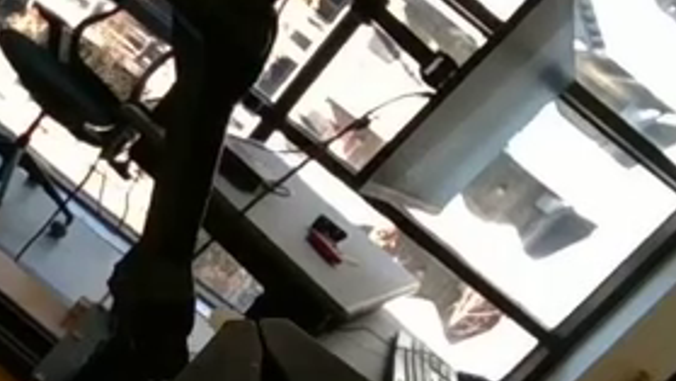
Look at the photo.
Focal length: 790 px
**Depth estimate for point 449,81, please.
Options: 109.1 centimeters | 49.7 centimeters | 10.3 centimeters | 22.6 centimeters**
109.1 centimeters

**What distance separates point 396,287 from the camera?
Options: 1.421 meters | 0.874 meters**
1.421 meters

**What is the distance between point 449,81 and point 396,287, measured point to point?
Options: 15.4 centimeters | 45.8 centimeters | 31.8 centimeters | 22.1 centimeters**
45.8 centimeters

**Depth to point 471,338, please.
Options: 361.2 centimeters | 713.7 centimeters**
361.2 centimeters

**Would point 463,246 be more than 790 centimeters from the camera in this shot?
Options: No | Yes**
No

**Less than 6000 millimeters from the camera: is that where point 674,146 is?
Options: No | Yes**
Yes

